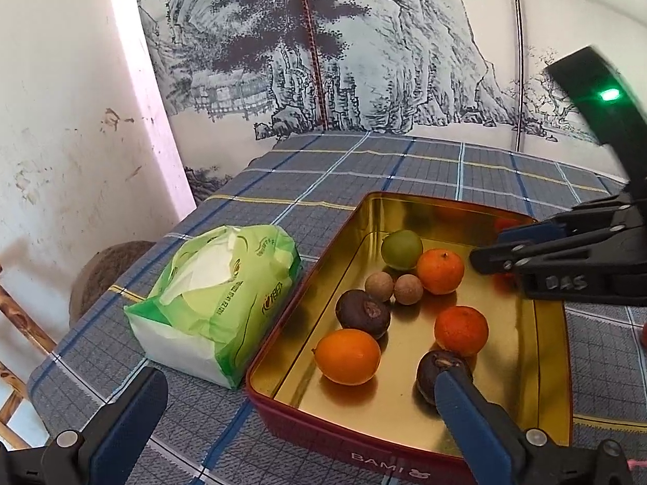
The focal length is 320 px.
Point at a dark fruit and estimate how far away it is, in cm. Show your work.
Location: (359, 309)
Edge pixels: (337, 303), (390, 322)
Size in pixels = √((390 - 337)² + (322 - 303)²) = 56 px
Real size ≈ 4.0 cm
Depth = focal length × real size / size in pixels = 320 × 4.0 / 56 = 22.9 cm
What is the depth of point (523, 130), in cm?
57.1
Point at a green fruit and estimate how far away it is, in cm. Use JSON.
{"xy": [402, 249], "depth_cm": 26.2}
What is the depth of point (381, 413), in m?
0.183
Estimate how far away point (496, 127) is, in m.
0.597
